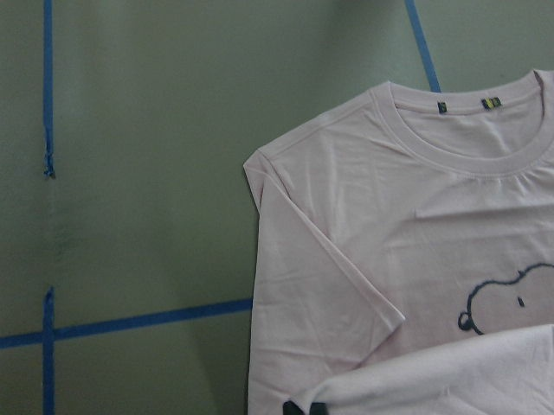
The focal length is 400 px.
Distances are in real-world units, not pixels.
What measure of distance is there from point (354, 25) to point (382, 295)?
0.286 meters

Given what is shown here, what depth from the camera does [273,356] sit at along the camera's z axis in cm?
34.5

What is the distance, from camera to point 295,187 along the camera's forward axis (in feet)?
1.267

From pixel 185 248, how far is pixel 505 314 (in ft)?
0.956

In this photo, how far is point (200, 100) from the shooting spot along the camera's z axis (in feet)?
1.355

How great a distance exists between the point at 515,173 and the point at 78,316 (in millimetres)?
429

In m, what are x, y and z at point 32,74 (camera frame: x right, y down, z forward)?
(-0.258, -0.143, 0.422)

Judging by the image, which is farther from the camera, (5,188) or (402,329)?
(5,188)

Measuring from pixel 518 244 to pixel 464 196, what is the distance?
64 mm

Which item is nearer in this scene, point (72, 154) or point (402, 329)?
point (402, 329)

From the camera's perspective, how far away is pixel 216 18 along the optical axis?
1.442ft

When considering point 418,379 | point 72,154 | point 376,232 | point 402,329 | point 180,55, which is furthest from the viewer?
point 180,55

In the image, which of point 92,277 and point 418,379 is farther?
point 92,277

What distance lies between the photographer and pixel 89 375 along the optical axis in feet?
1.130

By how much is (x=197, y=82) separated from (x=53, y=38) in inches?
6.67

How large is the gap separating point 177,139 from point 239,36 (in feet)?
0.439

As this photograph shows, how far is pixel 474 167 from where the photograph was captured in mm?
390

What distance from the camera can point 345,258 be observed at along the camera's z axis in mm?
368

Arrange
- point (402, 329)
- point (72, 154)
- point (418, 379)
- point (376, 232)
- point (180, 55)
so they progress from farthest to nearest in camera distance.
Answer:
1. point (180, 55)
2. point (72, 154)
3. point (376, 232)
4. point (402, 329)
5. point (418, 379)

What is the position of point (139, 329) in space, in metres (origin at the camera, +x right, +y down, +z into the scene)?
(-0.121, 0.106, 0.354)

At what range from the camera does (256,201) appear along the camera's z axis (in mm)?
382

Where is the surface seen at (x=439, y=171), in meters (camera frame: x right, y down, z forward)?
(0.157, -0.037, 0.390)

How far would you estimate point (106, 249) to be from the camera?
14.70 inches
